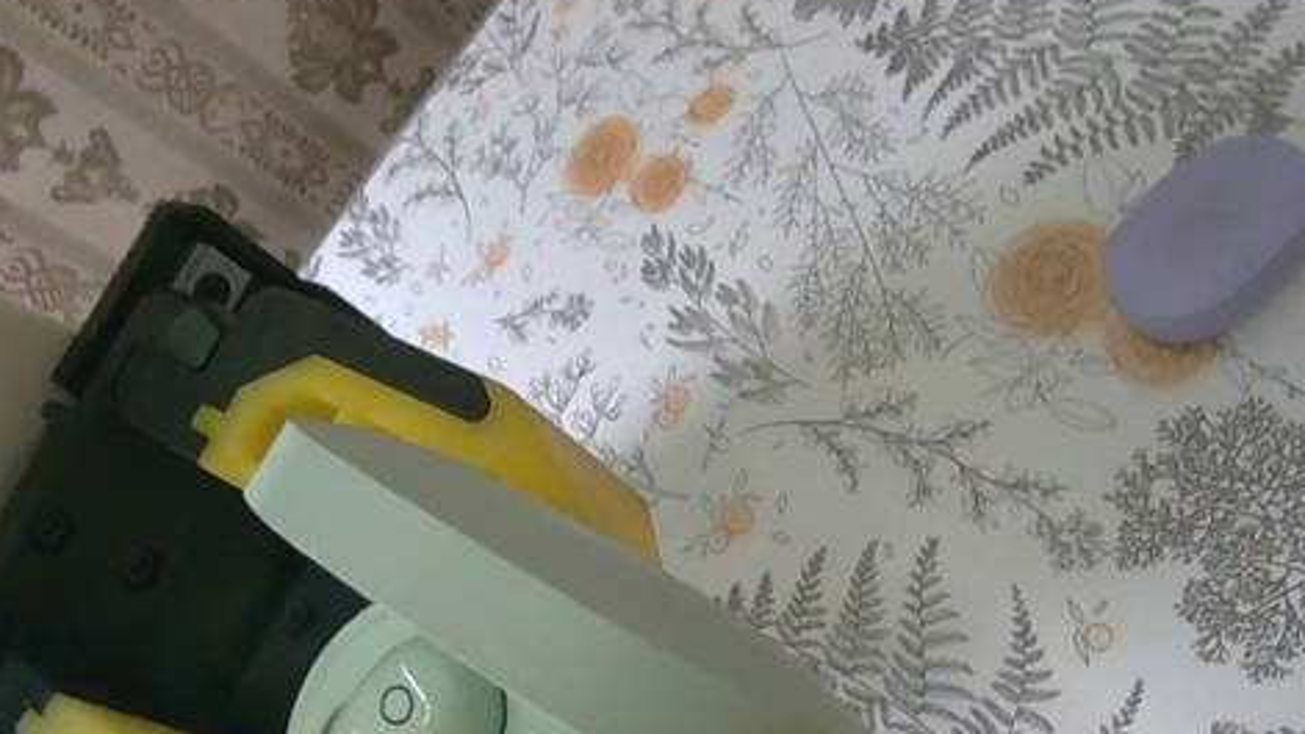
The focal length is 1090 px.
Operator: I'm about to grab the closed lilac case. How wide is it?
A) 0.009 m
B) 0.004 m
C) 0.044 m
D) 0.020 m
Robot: C)
